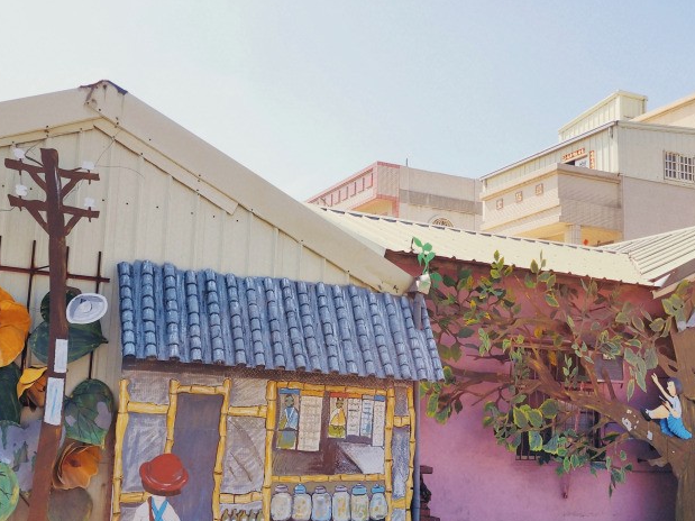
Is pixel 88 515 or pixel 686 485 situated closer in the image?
pixel 88 515

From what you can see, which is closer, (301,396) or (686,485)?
(301,396)

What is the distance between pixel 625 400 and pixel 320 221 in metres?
6.03

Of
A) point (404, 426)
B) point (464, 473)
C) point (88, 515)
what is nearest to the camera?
point (88, 515)

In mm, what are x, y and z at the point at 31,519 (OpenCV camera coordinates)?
(-2983, 2444, 6863)

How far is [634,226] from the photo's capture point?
27.4 meters

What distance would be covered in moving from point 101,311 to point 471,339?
5739 mm

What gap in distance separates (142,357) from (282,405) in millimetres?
1785

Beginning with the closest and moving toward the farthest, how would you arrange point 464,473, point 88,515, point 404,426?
point 88,515 < point 404,426 < point 464,473

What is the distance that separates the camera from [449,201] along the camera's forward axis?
3582 centimetres

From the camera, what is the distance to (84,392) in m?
7.59

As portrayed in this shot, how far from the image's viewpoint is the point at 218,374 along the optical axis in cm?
813

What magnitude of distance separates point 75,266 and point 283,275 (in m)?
2.37

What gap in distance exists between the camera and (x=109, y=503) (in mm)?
7678

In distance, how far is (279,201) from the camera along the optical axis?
8976 millimetres

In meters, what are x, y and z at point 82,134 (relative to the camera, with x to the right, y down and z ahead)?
(-2.88, -1.37, 8.24)

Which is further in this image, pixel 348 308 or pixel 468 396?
pixel 468 396

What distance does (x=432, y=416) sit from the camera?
33.9ft

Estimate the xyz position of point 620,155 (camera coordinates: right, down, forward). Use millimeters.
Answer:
(9610, -3654, 27641)

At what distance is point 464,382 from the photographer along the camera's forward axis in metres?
10.6

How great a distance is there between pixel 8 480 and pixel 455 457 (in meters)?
6.13

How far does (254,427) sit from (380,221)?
5.74 metres

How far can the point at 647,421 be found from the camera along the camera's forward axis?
37.2ft
